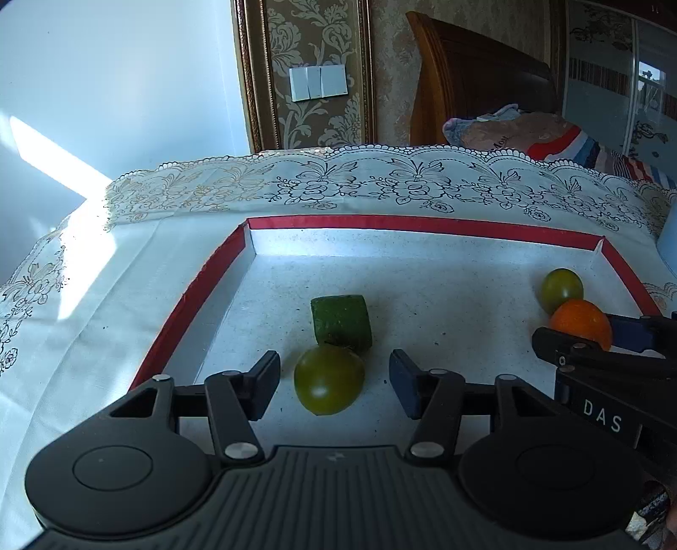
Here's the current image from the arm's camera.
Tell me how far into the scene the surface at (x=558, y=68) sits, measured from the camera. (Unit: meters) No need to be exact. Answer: Approximately 1.70 m.
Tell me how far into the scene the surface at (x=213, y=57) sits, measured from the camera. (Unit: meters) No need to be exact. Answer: Approximately 0.54 m.
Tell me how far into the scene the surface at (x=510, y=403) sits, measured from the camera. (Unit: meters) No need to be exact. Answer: Approximately 0.07 m.
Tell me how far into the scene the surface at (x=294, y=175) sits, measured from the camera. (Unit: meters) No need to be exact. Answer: Approximately 0.40 m.
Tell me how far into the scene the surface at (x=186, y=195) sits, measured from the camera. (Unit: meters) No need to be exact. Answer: Approximately 0.38 m.
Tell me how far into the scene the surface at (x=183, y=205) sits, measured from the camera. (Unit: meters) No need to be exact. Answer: Approximately 0.36 m.
